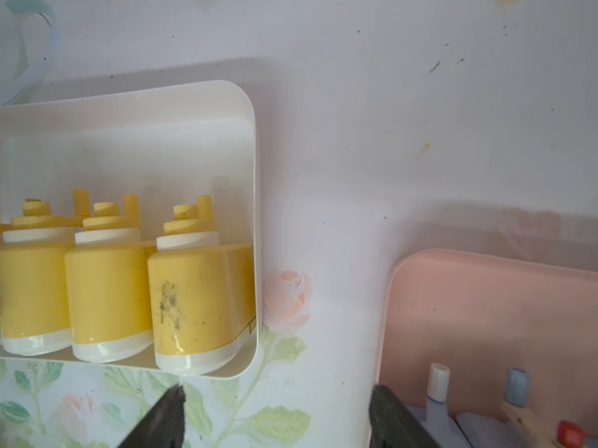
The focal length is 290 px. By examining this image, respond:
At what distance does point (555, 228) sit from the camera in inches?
8.04

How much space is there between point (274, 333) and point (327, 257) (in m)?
0.071

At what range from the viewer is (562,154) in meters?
0.204

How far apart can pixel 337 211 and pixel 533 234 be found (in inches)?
5.14

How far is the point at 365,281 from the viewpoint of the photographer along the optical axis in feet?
0.713

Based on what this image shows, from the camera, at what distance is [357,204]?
0.715 ft

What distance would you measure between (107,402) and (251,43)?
0.315 metres

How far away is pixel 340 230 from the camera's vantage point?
219mm

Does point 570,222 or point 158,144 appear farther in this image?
point 158,144

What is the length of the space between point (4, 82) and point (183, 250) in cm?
27.5

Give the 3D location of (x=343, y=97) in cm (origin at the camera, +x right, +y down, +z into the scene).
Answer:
(3.2, -8.7, 21.9)

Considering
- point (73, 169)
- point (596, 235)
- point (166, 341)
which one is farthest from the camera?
point (73, 169)

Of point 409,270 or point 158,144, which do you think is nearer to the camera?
point 409,270

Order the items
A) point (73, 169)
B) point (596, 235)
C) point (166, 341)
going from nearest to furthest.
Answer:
point (166, 341)
point (596, 235)
point (73, 169)

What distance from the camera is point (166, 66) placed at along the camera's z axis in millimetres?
234

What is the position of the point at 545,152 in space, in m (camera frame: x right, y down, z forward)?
(0.162, -0.044, 0.205)

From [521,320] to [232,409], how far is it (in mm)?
223

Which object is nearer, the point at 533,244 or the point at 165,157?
the point at 533,244

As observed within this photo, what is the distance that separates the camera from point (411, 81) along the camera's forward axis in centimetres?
21.3

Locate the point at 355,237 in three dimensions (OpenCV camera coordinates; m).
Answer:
(0.041, 0.010, 0.218)

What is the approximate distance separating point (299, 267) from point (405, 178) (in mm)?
98

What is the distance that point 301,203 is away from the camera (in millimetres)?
222

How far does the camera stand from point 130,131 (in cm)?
23.8
